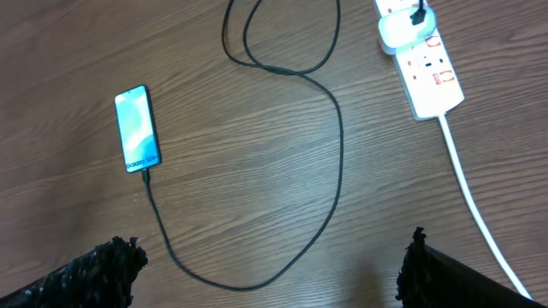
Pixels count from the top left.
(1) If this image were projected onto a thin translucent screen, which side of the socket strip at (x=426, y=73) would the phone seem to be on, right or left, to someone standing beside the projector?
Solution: Left.
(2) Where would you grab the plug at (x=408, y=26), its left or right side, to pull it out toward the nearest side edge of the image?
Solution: Right.
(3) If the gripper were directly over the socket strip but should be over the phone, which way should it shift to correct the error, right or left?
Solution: Left.
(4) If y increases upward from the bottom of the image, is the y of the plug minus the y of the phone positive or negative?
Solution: Positive.
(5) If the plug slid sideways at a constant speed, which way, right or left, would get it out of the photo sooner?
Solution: Right.
